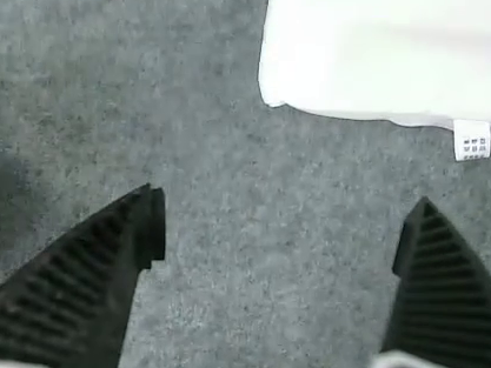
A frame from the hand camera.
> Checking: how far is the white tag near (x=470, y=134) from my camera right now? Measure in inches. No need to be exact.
approx. 9in
